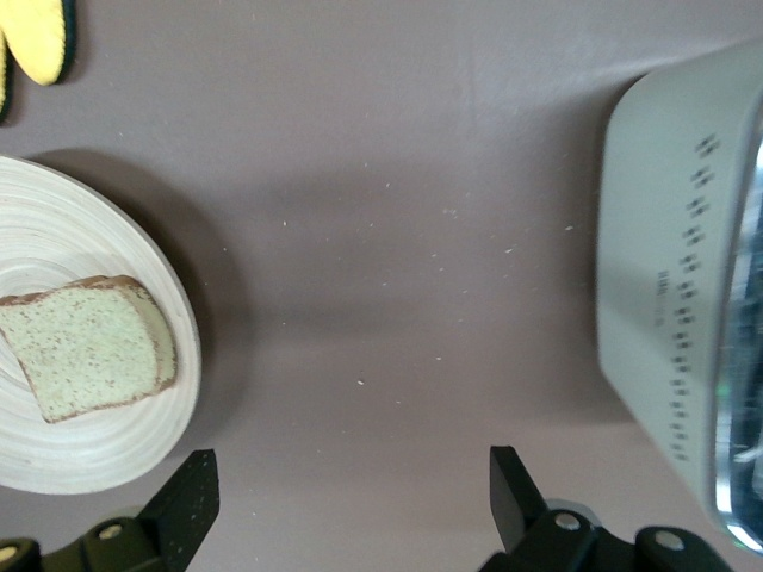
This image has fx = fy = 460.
With the camera turning rightward, would whatever is at the centre of the current view leave the shot earlier or later than the plate at x=64, y=235? Return JSON.
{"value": "later"}

Which vertical rule-of-thirds line is the plate at x=64, y=235 farther from: right or left? Return JSON.
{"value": "right"}

